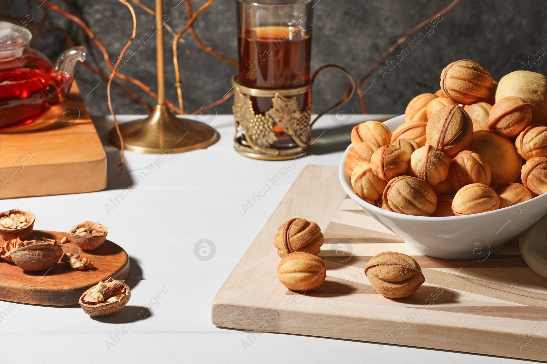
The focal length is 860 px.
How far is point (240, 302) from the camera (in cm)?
58.0
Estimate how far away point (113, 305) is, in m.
0.579
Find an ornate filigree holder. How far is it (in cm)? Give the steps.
Position in the image: (277, 120)
Endpoints: (234, 139), (354, 86)
Apparent span = √((354 − 234)² + (139 − 86)²) = 131 px
Actual span ≈ 12.0 cm
Distance = focal length × actual span / apparent span = 860 × 12.0 / 131 = 78.8 cm
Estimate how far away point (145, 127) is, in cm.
83.2
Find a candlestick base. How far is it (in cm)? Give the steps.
Position in the image: (163, 134)
Endpoints: (108, 134), (217, 133)
Apparent span = √((217 − 108)² + (134 − 133)²) = 109 px
Actual span ≈ 10.5 cm
Distance = focal length × actual span / apparent span = 860 × 10.5 / 109 = 82.8 cm
